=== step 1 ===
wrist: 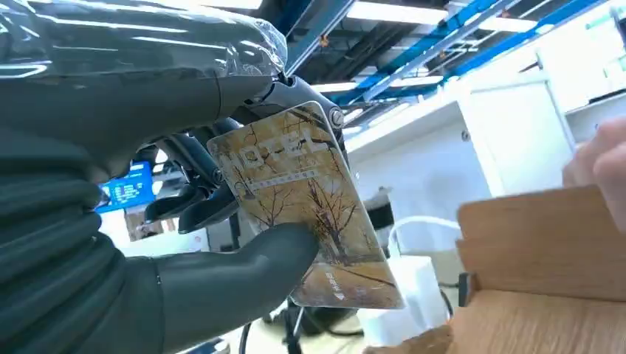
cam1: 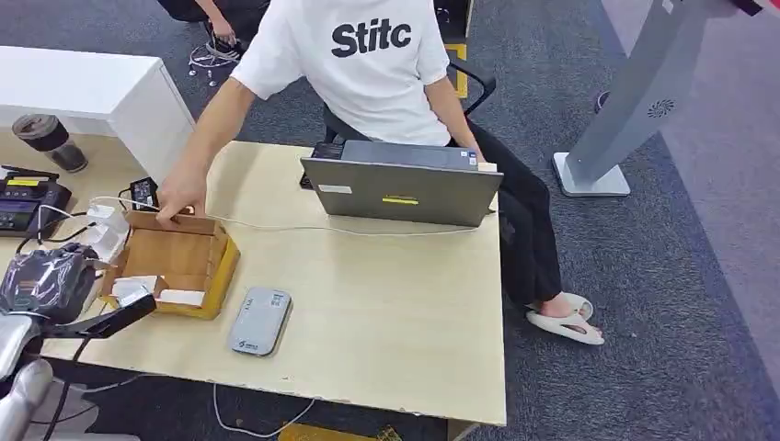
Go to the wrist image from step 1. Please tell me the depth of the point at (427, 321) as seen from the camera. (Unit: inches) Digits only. 10.4
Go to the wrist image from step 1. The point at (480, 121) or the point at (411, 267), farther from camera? point at (480, 121)
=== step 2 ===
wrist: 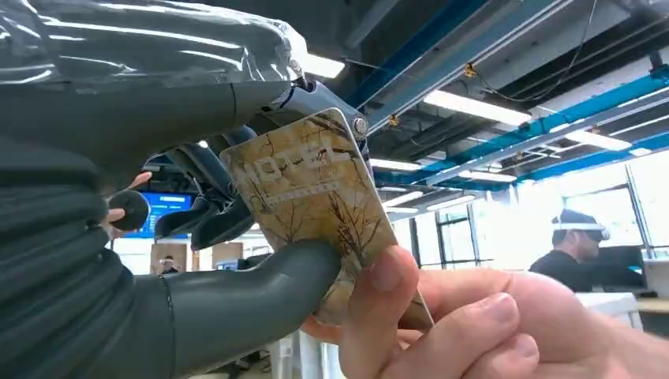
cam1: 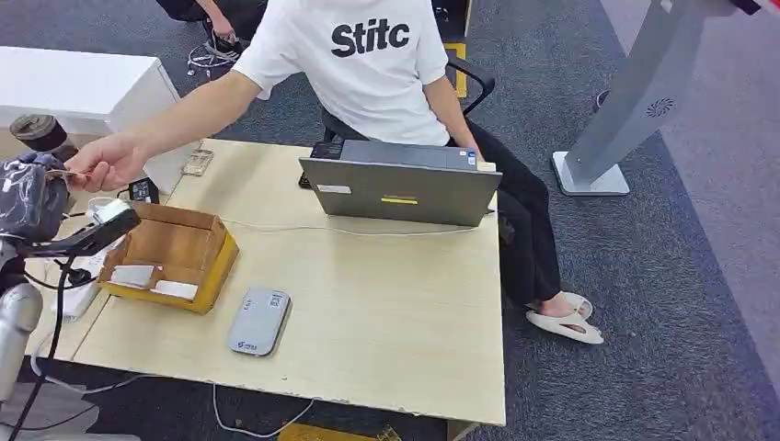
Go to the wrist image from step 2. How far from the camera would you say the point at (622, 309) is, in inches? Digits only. 12.5
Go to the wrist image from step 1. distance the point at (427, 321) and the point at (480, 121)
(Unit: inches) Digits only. 8.1
